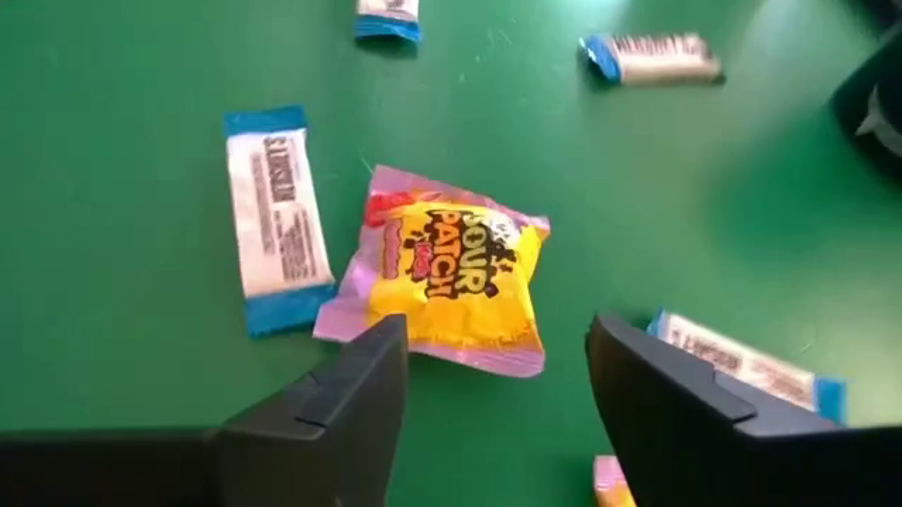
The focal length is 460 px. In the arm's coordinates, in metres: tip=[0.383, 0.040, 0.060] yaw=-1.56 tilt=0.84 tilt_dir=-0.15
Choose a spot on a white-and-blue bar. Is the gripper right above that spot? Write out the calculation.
White-and-blue bar: pixel (276, 218)
Spot straight below the gripper: (456, 383)
Gap right in the picture ≈ -0.070 m
Gap up in the picture ≈ 0.056 m
Picture right, in the arm's axes = (cos(yaw), sin(yaw)) = (cos(-1.56), sin(-1.56)) = (0.011, -1.000)
Picture up, in the arm's axes = (-sin(yaw), cos(yaw)) = (1.000, 0.011)
Move = gap right · picture right + gap up · picture up = -0.070 · (0.011, -1.000) + 0.056 · (1.000, 0.011) = (0.055, 0.071) m
Goal = tip + move = (0.383, 0.040) + (0.055, 0.071) = (0.438, 0.111) m
Length of the move = √(0.055² + 0.071²) = 0.090 m
Lined up (within 0.02 m)? 0.090 ≥ 0.02, so no
